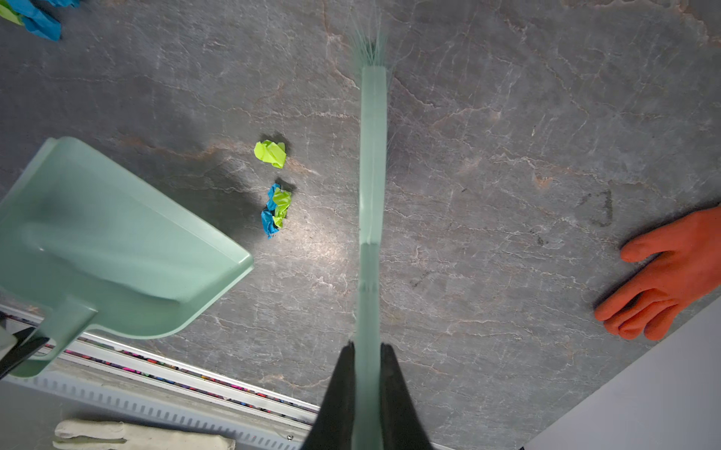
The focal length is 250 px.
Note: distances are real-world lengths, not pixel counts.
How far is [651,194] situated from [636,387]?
0.329 metres

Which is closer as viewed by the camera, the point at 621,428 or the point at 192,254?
the point at 192,254

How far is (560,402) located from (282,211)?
494 mm

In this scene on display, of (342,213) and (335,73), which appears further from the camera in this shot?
(342,213)

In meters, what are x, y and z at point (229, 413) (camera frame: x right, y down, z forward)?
(-0.201, 0.272, 0.374)

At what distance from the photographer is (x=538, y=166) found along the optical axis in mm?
243

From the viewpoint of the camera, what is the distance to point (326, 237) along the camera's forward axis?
265 millimetres

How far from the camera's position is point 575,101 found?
22.2 centimetres

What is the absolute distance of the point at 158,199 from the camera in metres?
0.201

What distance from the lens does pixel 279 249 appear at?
0.269 meters

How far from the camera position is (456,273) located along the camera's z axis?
28.9 centimetres

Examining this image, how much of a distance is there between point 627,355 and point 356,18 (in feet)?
1.717

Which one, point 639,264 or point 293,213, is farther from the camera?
point 639,264

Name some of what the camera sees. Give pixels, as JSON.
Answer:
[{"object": "brush", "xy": [372, 175]}]

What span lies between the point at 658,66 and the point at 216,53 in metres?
0.367

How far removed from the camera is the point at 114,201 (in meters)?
0.198

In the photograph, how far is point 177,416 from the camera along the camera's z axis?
0.373 metres

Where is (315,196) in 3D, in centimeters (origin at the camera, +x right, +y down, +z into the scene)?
(-4.8, -1.9, 24.7)
